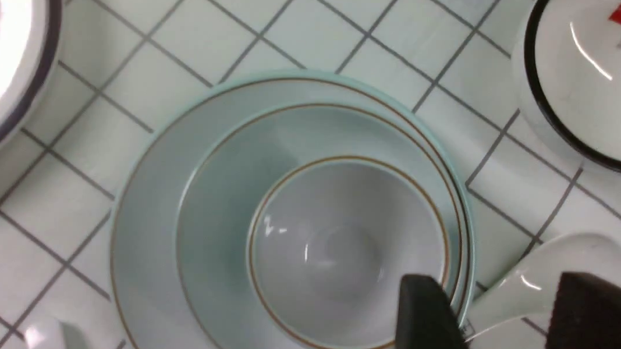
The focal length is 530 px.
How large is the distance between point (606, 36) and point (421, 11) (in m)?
0.107

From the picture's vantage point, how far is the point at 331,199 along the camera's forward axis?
0.270 meters

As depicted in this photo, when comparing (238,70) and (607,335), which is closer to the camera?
(607,335)

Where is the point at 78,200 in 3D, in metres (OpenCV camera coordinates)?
(-0.119, 0.014, 0.268)

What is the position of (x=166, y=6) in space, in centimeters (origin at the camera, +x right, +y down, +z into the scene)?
(-7.7, -9.1, 28.3)

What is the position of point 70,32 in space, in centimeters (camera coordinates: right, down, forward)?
(-12.7, -7.5, 27.6)

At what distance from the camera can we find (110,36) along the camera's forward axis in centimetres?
27.8

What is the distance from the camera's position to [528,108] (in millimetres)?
282

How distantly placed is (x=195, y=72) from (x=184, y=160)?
0.051m

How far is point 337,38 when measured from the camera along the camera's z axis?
289mm

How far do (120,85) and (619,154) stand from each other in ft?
0.896

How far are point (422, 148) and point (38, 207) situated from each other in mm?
199

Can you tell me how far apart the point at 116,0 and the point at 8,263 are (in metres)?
0.146

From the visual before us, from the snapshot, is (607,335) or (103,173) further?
(103,173)

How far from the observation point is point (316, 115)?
0.895 ft

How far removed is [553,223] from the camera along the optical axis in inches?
11.89

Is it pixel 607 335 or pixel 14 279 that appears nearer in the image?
pixel 607 335

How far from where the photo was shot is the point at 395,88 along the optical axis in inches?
11.51

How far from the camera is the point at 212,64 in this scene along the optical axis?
28.2 centimetres

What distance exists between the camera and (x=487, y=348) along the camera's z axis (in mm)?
286

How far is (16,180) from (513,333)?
271mm
